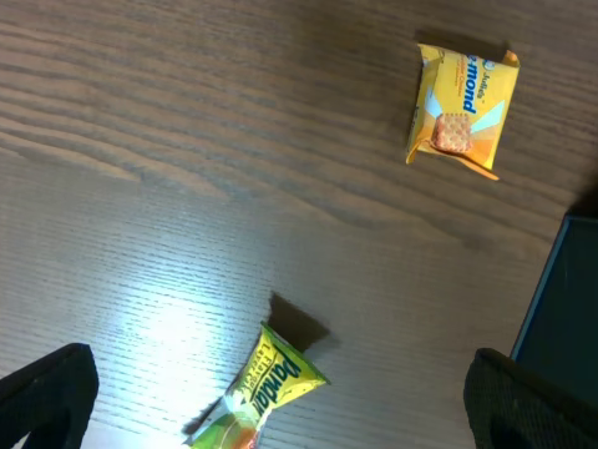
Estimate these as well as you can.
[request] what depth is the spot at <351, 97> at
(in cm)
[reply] 26.0 cm
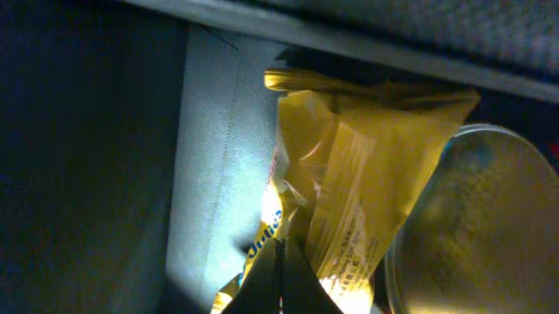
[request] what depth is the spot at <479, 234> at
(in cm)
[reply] 11.0 cm
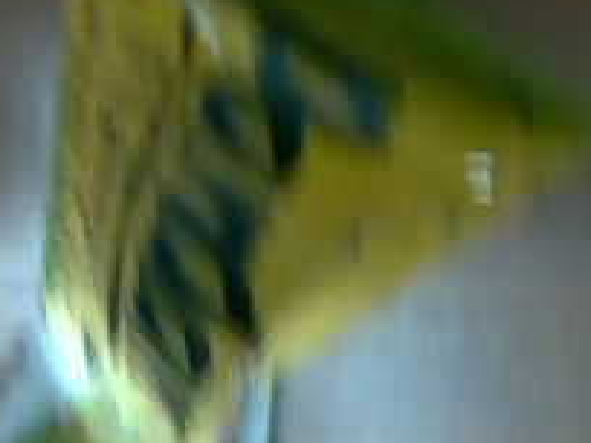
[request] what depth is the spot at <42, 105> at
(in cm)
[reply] 11.2 cm
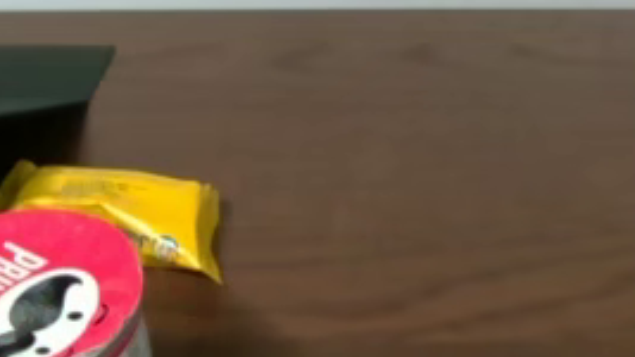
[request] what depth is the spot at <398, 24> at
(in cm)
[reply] 57.9 cm
